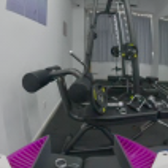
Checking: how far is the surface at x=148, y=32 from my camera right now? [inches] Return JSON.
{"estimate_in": 177.3}
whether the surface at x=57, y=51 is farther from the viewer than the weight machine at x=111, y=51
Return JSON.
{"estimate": false}
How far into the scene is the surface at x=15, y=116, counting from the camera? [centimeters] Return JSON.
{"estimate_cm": 113.8}
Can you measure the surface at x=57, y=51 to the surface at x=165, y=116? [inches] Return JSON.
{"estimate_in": 84.1}
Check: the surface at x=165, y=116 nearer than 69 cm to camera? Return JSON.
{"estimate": false}
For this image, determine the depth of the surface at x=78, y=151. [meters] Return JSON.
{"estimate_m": 1.374}
